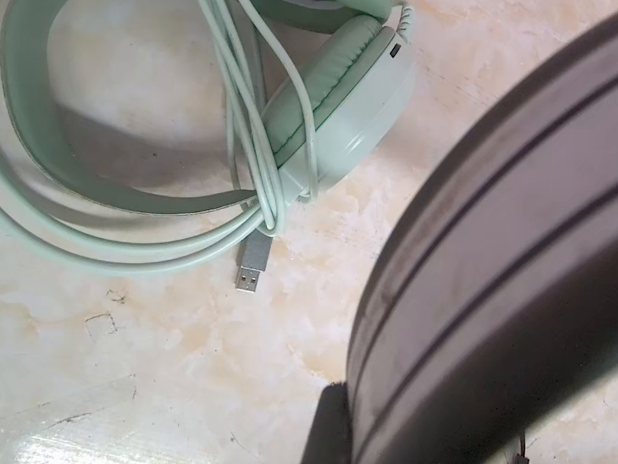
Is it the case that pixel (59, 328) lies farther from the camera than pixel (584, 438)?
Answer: No.
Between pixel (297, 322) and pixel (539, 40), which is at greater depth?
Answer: Pixel (539, 40) lies farther out.
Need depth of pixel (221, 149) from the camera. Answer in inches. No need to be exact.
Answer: Roughly 11 in.
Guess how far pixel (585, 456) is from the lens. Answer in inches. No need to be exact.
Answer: Roughly 16 in from the viewpoint.
